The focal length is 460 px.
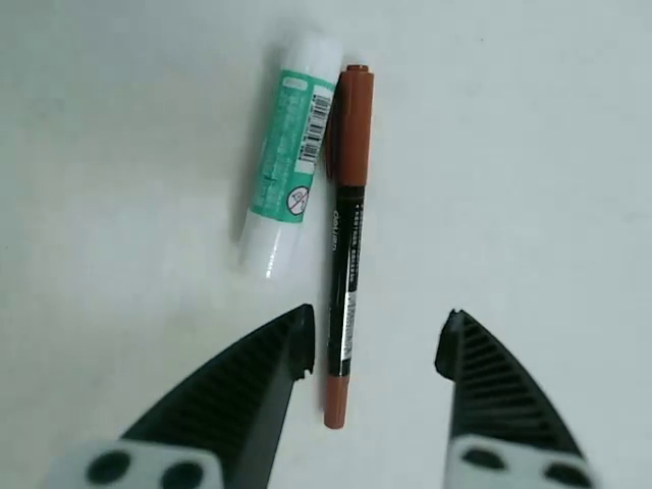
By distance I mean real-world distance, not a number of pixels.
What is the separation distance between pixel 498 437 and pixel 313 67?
0.138 meters

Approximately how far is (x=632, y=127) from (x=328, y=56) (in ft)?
0.452

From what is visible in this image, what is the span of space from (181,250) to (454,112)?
0.423 feet

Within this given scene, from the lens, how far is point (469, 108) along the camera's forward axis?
0.635ft

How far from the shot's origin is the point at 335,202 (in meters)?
0.196

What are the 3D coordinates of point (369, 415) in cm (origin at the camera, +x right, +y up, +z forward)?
(1.6, -8.3, 22.4)

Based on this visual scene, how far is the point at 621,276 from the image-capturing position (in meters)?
0.219

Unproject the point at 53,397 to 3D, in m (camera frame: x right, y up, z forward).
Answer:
(-0.126, -0.069, 0.206)

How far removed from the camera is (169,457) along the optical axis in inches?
3.07

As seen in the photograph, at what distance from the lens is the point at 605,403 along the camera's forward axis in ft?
0.771

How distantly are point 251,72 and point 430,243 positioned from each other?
0.342 feet

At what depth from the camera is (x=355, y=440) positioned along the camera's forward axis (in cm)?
22.6

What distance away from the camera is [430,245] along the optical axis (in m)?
0.206

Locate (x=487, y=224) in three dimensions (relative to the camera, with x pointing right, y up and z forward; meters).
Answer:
(0.068, 0.009, 0.206)

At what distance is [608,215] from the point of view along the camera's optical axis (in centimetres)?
21.1

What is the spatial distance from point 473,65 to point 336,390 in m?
0.153

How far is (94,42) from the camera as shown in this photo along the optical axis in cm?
17.5

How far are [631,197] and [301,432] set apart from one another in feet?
0.620
